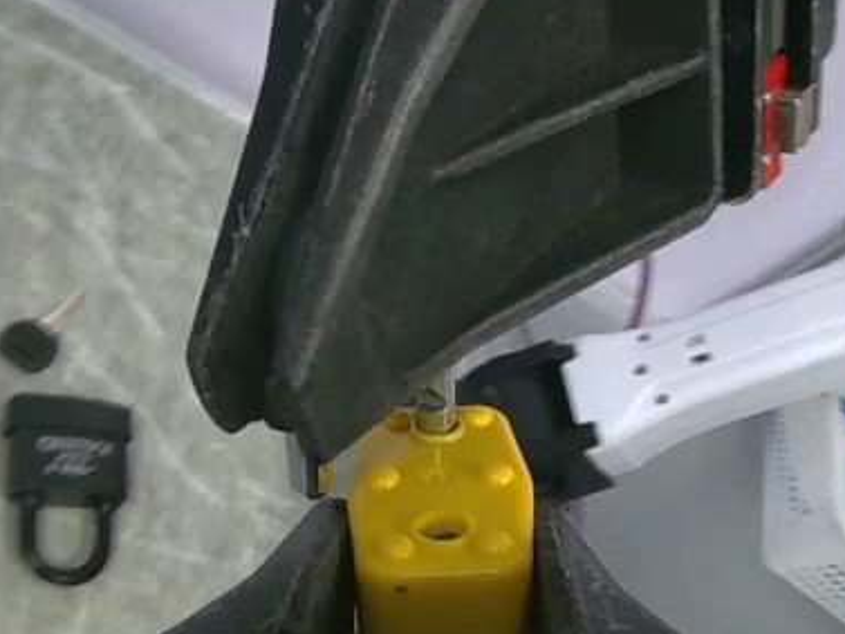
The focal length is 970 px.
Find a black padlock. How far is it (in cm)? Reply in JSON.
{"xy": [66, 431], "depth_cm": 45.2}
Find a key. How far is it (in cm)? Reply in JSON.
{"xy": [25, 341], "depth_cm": 48.2}
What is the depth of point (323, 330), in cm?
10.9
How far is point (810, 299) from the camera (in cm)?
45.5
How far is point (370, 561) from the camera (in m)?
0.12
